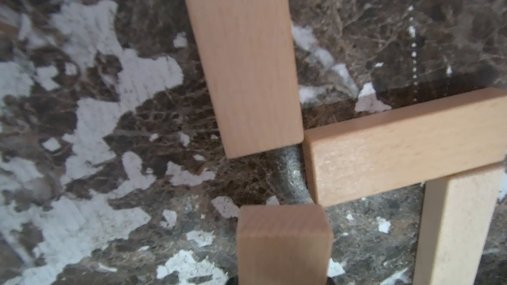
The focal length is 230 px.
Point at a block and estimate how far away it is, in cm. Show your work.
Pixel: (368, 155)
Edges: (405, 107), (423, 181)
Size in pixels = √((423 - 405)² + (181 - 107)²) = 76 px
Actual size ≈ 3.1 cm
Distance = focal length × actual size / size in pixels = 230 × 3.1 / 76 = 9.4 cm
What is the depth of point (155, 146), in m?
0.092
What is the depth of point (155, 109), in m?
0.087
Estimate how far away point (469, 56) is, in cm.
10.0
